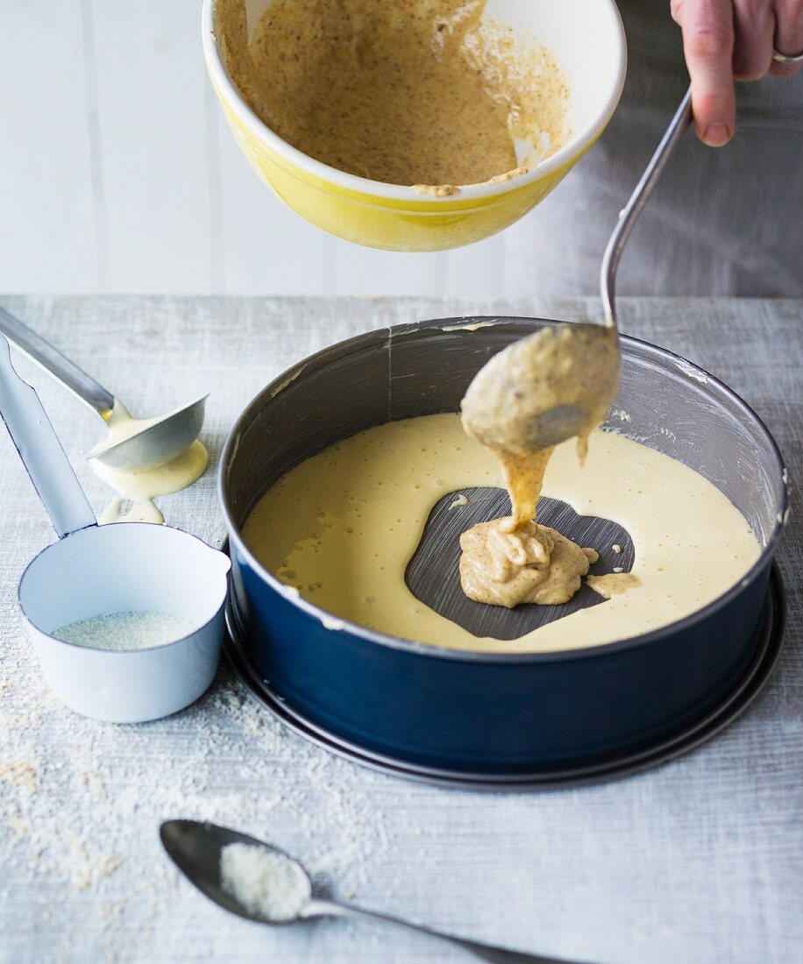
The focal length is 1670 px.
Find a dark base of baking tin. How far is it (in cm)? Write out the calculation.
Location: (536, 777)
Edges: (289, 726), (756, 696)
Apparent span = √((756 - 289)² + (726 - 696)²) = 468 px
Physical span ≈ 19.6 cm
Depth = focal length × physical span / apparent span = 1670 × 19.6 / 468 = 69.9 cm
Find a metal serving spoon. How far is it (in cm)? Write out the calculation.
Location: (572, 348)
Edges: (503, 446), (688, 90)
Apparent span = √((688 - 503)² + (446 - 90)²) = 401 px
Physical span ≈ 16.5 cm
Depth = focal length × physical span / apparent span = 1670 × 16.5 / 401 = 68.7 cm
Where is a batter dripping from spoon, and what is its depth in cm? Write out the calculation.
Location: (523, 449)
Edges: (508, 606), (562, 325)
Apparent span = √((562 - 508)² + (606 - 325)²) = 286 px
Physical span ≈ 11.9 cm
Depth = focal length × physical span / apparent span = 1670 × 11.9 / 286 = 69.5 cm
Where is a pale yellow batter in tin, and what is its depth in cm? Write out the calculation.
Location: (428, 461)
Edges: (247, 522), (756, 542)
Apparent span = √((756 - 247)² + (542 - 522)²) = 509 px
Physical span ≈ 25.0 cm
Depth = focal length × physical span / apparent span = 1670 × 25.0 / 509 = 82.0 cm
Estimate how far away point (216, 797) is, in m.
0.676
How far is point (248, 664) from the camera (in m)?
0.730
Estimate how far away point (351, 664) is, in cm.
66.6
